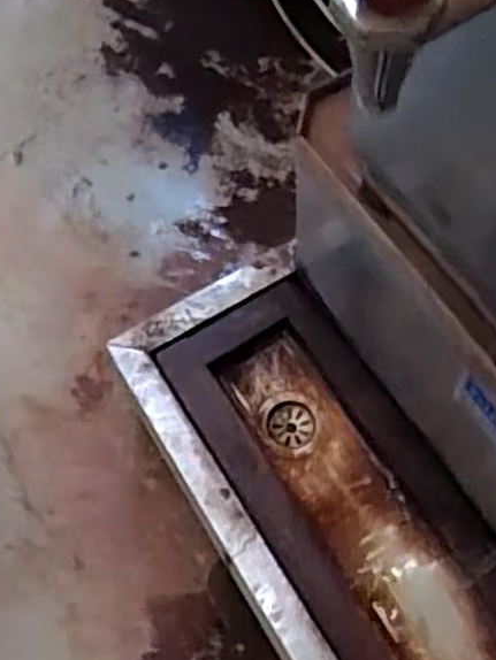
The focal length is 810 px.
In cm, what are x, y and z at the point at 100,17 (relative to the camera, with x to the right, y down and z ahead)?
(-21.6, -45.7, 116.6)

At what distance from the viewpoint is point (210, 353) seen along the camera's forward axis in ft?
2.478

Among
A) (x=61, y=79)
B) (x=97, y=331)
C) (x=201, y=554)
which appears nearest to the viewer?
(x=201, y=554)

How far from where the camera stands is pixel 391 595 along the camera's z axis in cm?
69.9

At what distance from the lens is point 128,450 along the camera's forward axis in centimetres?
91.6

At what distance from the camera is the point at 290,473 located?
733 millimetres

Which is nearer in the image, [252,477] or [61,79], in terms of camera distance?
[252,477]

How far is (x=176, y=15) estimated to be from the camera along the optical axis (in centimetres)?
118.6

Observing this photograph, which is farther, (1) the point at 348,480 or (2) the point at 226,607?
(2) the point at 226,607

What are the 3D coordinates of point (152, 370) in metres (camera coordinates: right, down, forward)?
(-0.088, 0.037, 0.750)

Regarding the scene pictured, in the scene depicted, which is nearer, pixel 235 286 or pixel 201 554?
pixel 235 286

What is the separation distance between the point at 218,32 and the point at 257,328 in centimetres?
57.4

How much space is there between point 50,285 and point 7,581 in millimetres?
341

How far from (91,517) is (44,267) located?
0.311m

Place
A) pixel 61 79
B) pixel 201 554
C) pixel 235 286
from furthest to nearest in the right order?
pixel 61 79
pixel 201 554
pixel 235 286

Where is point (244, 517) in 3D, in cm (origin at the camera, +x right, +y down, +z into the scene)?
(-0.3, 15.7, 68.9)

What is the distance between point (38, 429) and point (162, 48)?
57.6cm

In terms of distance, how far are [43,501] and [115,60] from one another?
0.613m

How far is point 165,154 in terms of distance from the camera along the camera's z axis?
108.3 cm

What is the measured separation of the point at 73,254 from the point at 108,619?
42.6 centimetres

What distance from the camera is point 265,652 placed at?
32.53 inches

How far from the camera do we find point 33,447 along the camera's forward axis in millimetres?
916

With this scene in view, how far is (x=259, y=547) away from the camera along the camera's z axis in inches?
26.83
